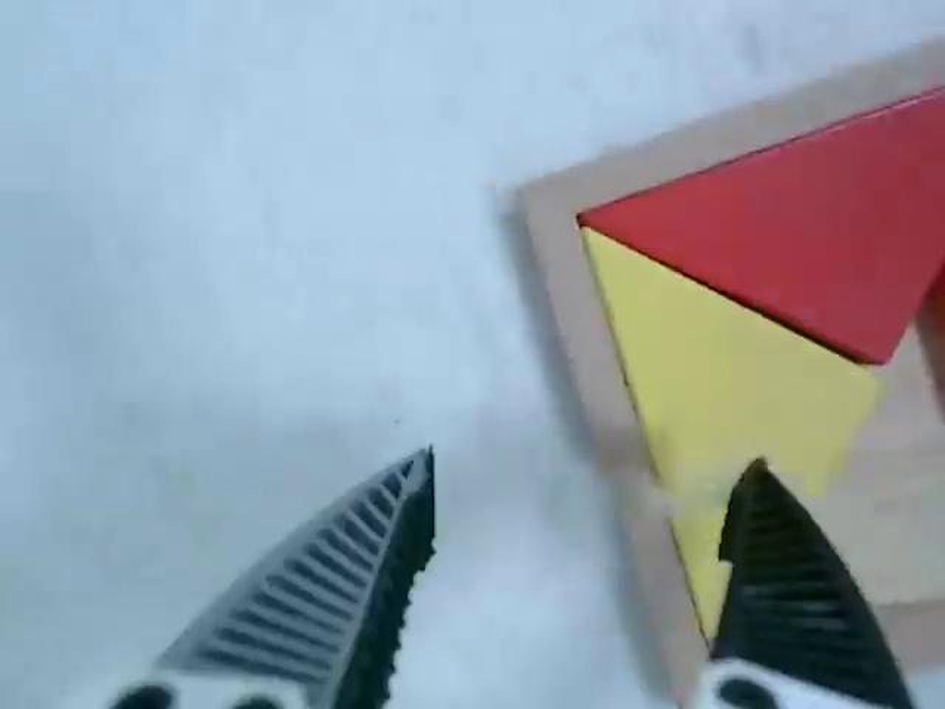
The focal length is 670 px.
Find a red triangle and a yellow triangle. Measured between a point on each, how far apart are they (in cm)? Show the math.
Red triangle: at (799, 222), depth ≈ 13.1 cm
Yellow triangle: at (725, 384), depth ≈ 13.4 cm
Gap across the image ≈ 3.5 cm
Depth gap = 13.4 - 13.1 = 0.3 cm
Total distance = √(gap across the image² + depth gap²) = √(3.5² + 0.3²) = 3.5 cm
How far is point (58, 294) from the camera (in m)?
0.158
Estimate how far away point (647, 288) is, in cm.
13.5
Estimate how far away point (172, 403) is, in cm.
15.6
